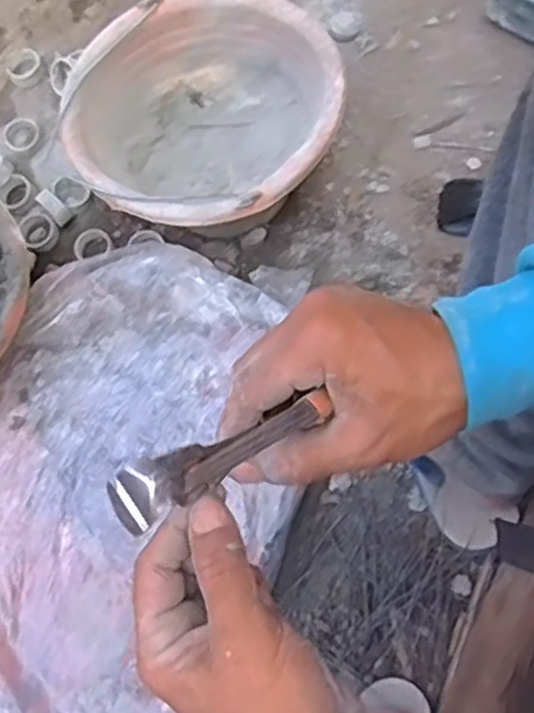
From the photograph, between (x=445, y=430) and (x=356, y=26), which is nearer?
(x=445, y=430)

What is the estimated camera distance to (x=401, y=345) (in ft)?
1.041

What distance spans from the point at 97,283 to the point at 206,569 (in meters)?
0.501

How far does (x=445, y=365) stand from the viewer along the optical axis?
0.319 m

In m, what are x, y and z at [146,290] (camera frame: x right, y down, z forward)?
(-0.119, -0.065, 0.753)

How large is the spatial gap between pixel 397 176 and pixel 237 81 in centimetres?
20.5

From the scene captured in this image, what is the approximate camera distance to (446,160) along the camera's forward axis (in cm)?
86.0

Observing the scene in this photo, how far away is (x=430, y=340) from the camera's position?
1.062 feet

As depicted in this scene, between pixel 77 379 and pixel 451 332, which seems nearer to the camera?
pixel 451 332

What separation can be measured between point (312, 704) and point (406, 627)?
1.573 ft

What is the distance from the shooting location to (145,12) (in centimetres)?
74.3

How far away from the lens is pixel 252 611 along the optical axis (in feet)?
0.989

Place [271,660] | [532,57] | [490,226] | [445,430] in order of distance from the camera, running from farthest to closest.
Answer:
1. [532,57]
2. [490,226]
3. [445,430]
4. [271,660]

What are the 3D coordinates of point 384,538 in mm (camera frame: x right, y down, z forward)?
(119, 185, 765)

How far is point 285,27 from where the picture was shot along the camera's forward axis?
745mm

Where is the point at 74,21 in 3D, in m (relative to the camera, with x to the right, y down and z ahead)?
(-0.237, -0.413, 0.946)

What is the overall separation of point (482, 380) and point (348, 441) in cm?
6.2

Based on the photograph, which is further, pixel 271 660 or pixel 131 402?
pixel 131 402

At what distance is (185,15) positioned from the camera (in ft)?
2.464

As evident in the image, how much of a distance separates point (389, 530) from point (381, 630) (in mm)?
97

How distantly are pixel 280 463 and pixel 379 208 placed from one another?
57.3 centimetres

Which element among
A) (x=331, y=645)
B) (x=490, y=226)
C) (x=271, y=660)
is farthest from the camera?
(x=331, y=645)

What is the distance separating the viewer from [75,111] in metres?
0.732
